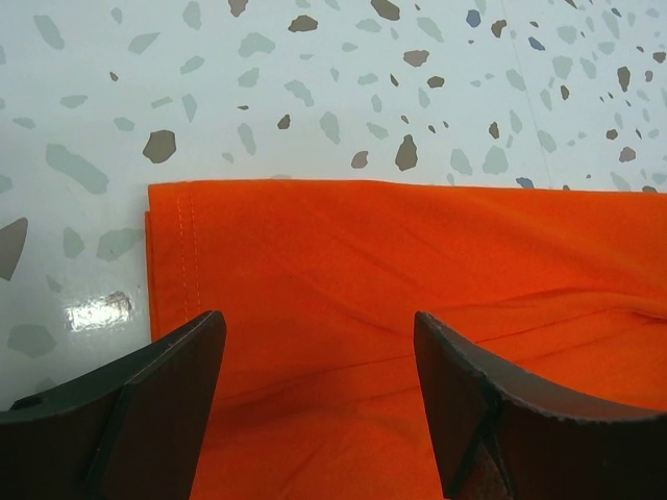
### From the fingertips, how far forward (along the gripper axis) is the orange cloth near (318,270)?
2.2 in

